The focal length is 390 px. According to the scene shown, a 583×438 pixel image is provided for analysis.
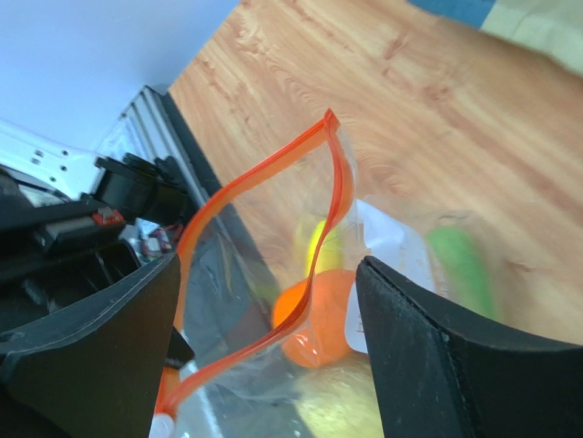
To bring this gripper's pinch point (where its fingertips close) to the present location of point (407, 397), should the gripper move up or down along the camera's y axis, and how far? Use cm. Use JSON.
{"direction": "down", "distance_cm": 2.6}

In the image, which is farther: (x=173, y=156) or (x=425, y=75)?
(x=173, y=156)

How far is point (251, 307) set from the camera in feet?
1.57

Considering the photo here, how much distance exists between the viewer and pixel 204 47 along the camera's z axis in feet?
2.24

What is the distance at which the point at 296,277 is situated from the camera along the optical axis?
1.505ft

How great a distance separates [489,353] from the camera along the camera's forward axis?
0.06 metres

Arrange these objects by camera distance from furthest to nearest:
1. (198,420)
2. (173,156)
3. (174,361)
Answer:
(173,156) > (198,420) > (174,361)

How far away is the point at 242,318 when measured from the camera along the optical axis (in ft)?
1.58

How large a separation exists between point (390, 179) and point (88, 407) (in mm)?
390

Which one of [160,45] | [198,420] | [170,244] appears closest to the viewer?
[198,420]

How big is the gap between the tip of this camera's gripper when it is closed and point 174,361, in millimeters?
97

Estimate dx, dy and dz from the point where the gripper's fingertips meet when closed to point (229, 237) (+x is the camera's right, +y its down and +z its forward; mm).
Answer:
(-75, 9, 383)

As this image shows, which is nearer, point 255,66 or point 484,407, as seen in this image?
point 484,407

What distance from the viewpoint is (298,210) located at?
0.48 m

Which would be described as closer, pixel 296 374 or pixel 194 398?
pixel 296 374

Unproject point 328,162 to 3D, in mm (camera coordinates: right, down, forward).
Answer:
(44, -68, 475)

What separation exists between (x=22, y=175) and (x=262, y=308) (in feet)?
1.04

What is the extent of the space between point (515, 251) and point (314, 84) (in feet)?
1.03

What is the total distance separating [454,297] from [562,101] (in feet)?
0.65

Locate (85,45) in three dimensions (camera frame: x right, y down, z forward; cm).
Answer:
(-35.9, -30.1, 65.3)

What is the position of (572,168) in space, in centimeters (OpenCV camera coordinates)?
(23.6, -4.2, 34.2)

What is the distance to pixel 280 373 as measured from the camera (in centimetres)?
43.2

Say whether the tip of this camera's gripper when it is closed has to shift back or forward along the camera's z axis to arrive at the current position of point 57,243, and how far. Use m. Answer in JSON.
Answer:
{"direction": "forward", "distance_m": 0.024}

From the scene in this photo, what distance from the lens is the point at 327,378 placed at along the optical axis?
40.5 cm

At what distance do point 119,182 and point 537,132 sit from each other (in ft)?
1.47

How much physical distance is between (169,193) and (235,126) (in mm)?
141

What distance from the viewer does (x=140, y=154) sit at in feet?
2.28
